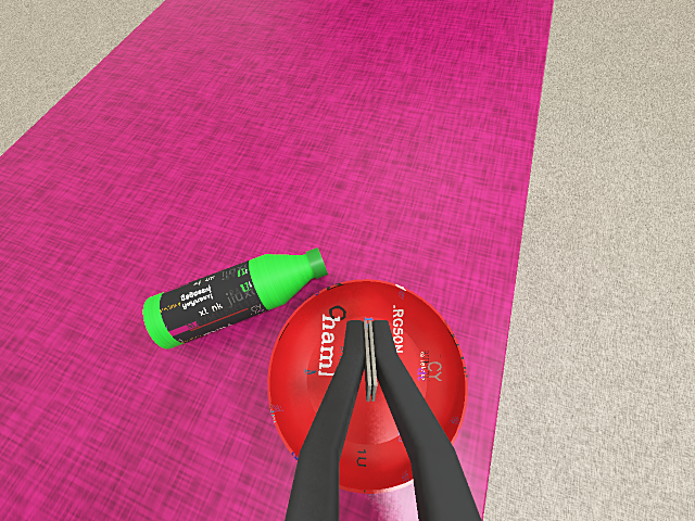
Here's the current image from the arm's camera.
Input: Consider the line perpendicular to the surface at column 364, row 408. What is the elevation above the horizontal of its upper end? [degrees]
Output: 90 deg.
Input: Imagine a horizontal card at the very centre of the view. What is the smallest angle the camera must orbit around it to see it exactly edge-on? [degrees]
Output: 65 deg.
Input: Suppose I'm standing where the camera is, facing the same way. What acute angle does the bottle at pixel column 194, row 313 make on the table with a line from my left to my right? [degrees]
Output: 21 deg.
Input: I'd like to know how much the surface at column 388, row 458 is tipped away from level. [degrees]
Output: 40 deg.
